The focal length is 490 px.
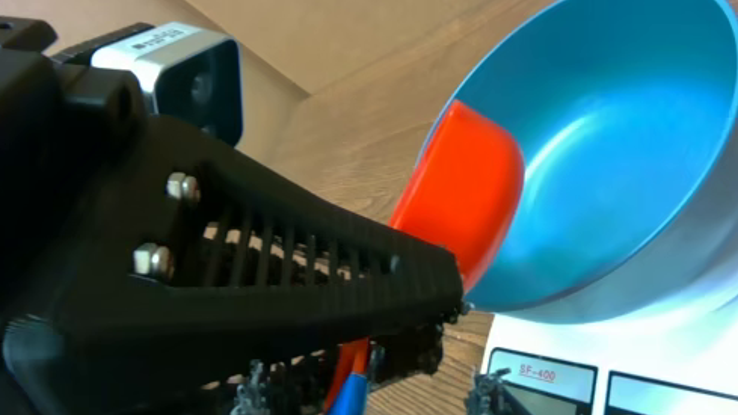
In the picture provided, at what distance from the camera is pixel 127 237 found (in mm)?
84

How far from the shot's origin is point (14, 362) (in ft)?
0.213

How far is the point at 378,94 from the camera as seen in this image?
2.134 feet

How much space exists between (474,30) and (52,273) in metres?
0.522

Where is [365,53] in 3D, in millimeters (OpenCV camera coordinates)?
(-3, -223, 713)

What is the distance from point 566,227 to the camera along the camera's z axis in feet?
0.873

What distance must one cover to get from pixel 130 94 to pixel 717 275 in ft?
0.696

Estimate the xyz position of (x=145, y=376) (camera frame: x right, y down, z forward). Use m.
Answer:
(-0.034, 0.026, 0.075)

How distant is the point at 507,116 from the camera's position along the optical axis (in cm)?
29.3

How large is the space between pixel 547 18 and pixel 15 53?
23.6 cm

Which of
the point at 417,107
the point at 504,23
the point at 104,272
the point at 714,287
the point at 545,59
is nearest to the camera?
the point at 104,272

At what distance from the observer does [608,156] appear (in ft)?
0.851

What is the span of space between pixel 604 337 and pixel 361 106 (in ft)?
1.674

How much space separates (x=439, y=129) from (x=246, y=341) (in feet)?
0.228

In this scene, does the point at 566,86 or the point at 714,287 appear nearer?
the point at 714,287

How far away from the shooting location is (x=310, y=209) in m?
0.110

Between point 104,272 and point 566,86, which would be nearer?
point 104,272

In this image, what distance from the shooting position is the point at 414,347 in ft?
0.368

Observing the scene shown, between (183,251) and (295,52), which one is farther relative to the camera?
(295,52)

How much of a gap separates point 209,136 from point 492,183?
2.66 inches

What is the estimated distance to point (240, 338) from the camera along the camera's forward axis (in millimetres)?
81

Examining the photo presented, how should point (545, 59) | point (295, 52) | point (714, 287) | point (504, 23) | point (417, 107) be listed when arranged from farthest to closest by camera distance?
point (295, 52) → point (417, 107) → point (504, 23) → point (545, 59) → point (714, 287)

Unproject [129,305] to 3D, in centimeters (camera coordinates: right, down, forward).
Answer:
(-3.6, 1.5, 7.3)
